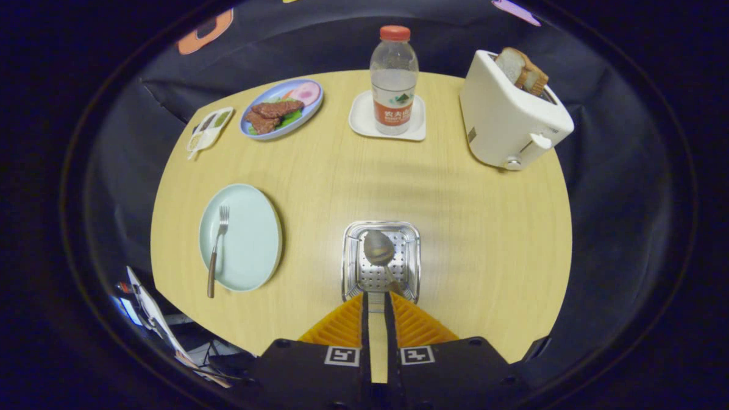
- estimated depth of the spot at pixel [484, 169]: 292 millimetres
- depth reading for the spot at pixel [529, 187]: 273 millimetres
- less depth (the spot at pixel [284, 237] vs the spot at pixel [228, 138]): The spot at pixel [284, 237]
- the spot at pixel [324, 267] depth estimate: 281 millimetres
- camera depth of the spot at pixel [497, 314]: 225 millimetres
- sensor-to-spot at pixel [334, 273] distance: 277 millimetres
